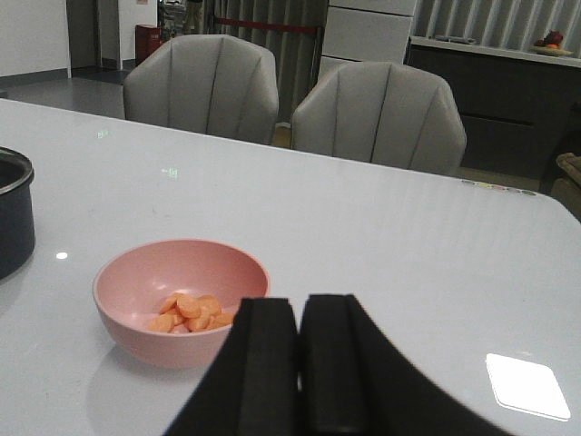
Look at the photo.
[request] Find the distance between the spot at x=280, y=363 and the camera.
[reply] 0.083 m.
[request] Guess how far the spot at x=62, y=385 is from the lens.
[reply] 0.317 m.
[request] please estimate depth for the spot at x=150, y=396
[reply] 0.318 m.
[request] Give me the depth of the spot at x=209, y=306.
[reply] 0.394 m.
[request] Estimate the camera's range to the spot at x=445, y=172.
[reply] 1.189 m.
